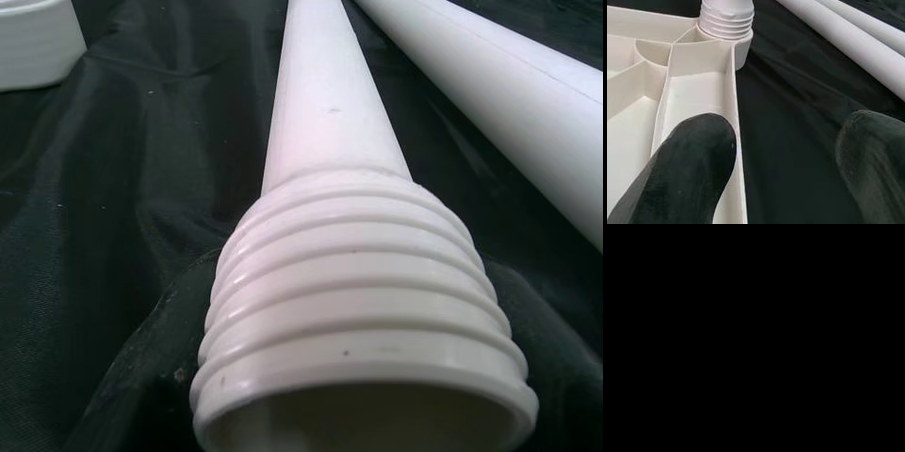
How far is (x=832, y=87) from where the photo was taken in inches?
14.84

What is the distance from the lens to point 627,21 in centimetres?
29.5

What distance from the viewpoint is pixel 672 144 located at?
0.267 feet

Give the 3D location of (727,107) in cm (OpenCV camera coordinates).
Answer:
(-2.1, -0.3, 27.0)

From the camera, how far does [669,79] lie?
28.7cm

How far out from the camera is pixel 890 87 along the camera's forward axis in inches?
15.21

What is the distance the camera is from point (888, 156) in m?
0.072

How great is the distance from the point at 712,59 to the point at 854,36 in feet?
0.661

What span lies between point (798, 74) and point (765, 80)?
41 millimetres

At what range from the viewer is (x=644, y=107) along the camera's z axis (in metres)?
0.273

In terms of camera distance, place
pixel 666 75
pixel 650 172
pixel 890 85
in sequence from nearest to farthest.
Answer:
pixel 650 172, pixel 666 75, pixel 890 85

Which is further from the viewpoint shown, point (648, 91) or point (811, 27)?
point (811, 27)

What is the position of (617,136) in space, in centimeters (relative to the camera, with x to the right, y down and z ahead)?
(-9.2, 1.6, 24.4)

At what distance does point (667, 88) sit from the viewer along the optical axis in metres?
0.271

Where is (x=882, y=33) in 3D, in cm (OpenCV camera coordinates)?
(15.2, -9.5, 44.1)

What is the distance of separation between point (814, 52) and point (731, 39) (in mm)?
150

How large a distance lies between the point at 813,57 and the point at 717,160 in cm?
35.3

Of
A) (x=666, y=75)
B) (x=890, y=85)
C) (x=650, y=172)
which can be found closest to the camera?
(x=650, y=172)

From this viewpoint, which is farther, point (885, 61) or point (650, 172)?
point (885, 61)

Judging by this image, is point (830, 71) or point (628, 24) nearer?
point (628, 24)

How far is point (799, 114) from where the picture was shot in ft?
1.068

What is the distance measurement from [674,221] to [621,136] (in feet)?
0.653
